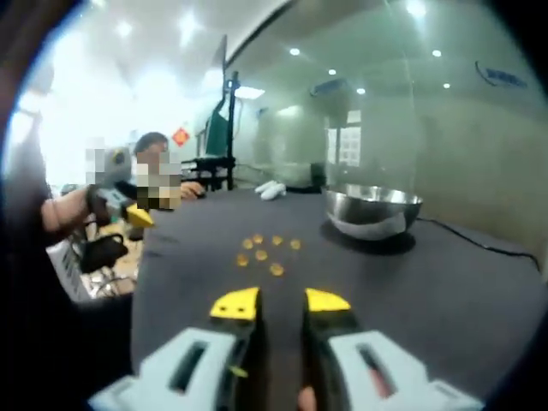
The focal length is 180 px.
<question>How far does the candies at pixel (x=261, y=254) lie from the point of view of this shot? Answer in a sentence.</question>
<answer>The camera depth at the candies at pixel (x=261, y=254) is 262 mm.</answer>
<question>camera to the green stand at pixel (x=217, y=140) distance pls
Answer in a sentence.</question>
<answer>The green stand at pixel (x=217, y=140) is at a depth of 904 mm.</answer>
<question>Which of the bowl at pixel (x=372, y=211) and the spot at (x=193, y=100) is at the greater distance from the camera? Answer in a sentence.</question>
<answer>For the bowl at pixel (x=372, y=211) versus the spot at (x=193, y=100), the deeper object is the spot at (x=193, y=100).</answer>
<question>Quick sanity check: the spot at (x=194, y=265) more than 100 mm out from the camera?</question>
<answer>Yep</answer>
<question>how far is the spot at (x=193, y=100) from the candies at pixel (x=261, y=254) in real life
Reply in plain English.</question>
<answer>Straight-line distance, the candies at pixel (x=261, y=254) to the spot at (x=193, y=100): 3980 mm.</answer>
